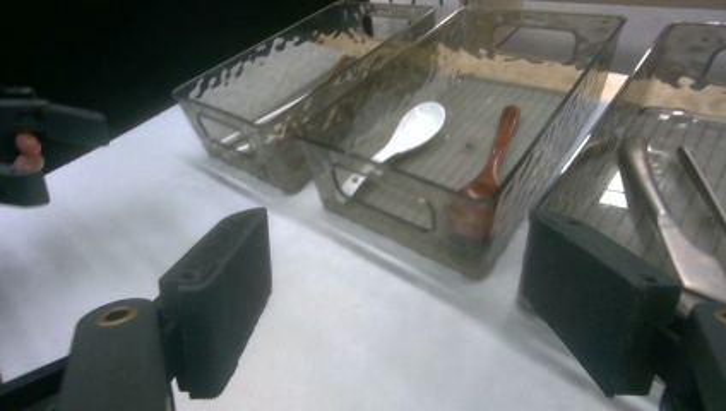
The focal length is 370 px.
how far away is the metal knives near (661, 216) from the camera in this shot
237 mm.
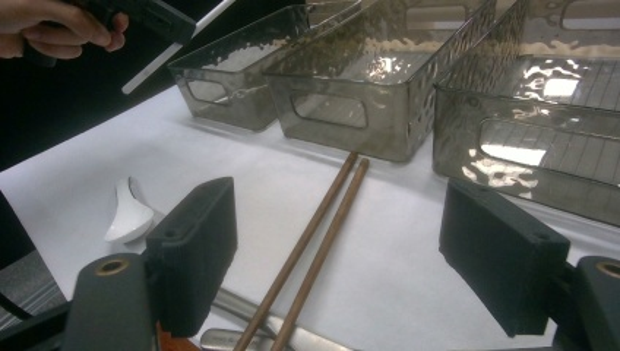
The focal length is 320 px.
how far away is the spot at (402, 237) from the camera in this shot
223 mm.
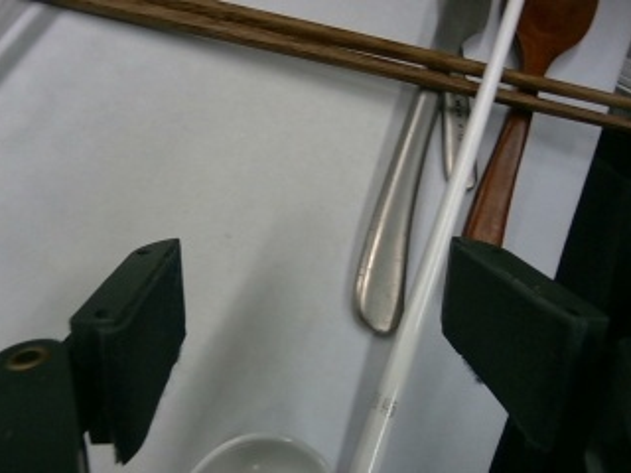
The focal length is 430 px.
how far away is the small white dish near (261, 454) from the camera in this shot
122 mm.
